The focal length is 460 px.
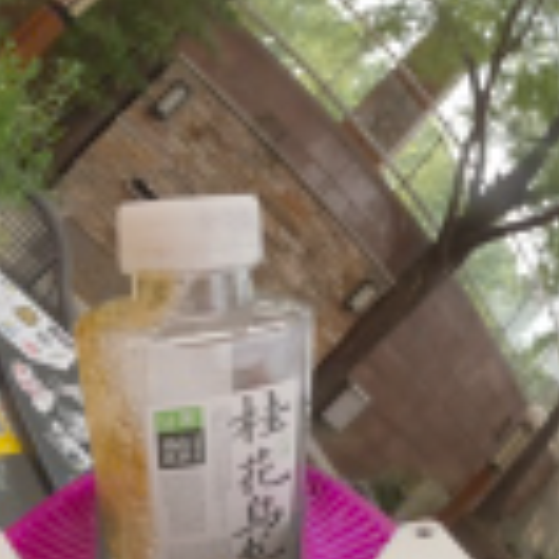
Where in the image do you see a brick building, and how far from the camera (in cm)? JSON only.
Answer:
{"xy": [355, 197], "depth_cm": 373.3}

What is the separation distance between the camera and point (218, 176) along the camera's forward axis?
10.948ft

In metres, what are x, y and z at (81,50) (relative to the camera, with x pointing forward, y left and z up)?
(2.410, 1.174, 1.440)

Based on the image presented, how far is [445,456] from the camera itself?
470.1 centimetres

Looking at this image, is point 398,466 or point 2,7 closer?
point 2,7

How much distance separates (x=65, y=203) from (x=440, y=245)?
309.5 centimetres

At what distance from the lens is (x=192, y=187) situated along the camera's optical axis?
329.0 centimetres

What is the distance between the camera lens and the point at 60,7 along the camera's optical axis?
6.588 feet

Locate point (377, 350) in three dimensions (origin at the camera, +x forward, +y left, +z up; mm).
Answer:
(4080, -894, -634)

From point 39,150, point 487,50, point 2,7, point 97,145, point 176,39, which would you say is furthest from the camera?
point 487,50

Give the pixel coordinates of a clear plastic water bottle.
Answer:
[192,435]

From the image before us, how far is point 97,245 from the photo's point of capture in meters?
3.131

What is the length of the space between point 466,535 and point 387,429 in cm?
184.0

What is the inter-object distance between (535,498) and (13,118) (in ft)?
21.347

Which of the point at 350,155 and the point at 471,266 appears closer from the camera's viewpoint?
the point at 350,155

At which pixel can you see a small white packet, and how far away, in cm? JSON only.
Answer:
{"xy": [13, 319], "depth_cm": 55.4}

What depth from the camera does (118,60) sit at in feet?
8.222

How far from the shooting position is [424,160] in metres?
3.856

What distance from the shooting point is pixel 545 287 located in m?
4.510

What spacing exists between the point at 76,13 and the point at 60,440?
2.486m
